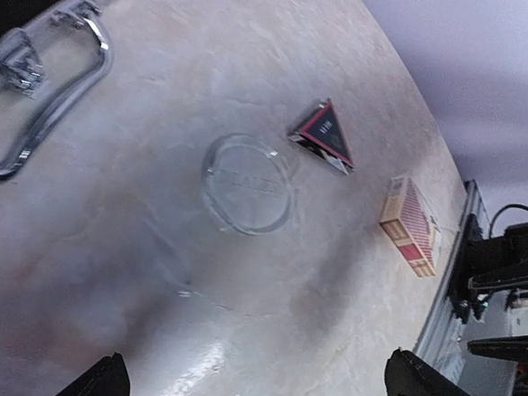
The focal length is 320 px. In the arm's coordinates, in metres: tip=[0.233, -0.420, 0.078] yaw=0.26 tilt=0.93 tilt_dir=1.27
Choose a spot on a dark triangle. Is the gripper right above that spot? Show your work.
Dark triangle: at (324, 136)
Going straight down, the gripper lands at: (174, 352)
Offset right in the picture ≈ 0.108 m
Offset up in the picture ≈ 0.150 m
Picture right, in the arm's axes = (cos(yaw), sin(yaw)) = (cos(0.26), sin(0.26)) = (0.966, 0.257)
Picture up, in the arm's axes = (-sin(yaw), cos(yaw)) = (-0.257, 0.966)
Move = offset right * picture right + offset up * picture up = 0.108 * (0.966, 0.257) + 0.150 * (-0.257, 0.966) = (0.066, 0.173) m
New position = tip + move = (0.233, -0.420) + (0.066, 0.173) = (0.299, -0.247) m
Distance to move = sqrt(0.066^2 + 0.173^2) = 0.185 m
Lined up (within 0.02 m)? 0.185 >= 0.02, so no
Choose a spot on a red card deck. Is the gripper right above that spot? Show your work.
Red card deck: at (410, 226)
Going straight down, the gripper lands at: (174, 352)
Offset right in the picture ≈ 0.212 m
Offset up in the picture ≈ 0.090 m
Picture right, in the arm's axes = (cos(yaw), sin(yaw)) = (cos(0.26), sin(0.26)) = (0.966, 0.257)
Picture up, in the arm's axes = (-sin(yaw), cos(yaw)) = (-0.257, 0.966)
Move = offset right * picture right + offset up * picture up = 0.212 * (0.966, 0.257) + 0.090 * (-0.257, 0.966) = (0.182, 0.141) m
New position = tip + move = (0.233, -0.420) + (0.182, 0.141) = (0.415, -0.279) m
Distance to move = sqrt(0.182^2 + 0.141^2) = 0.230 m
Lined up (within 0.02 m)? 0.230 >= 0.02, so no
